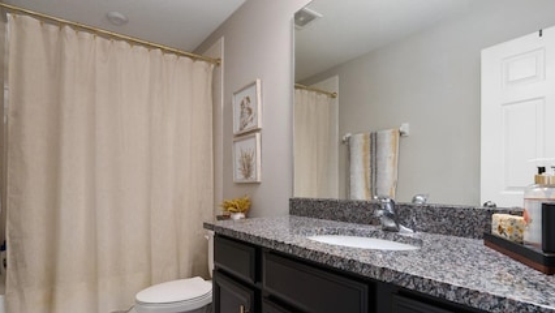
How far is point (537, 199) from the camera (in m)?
0.704
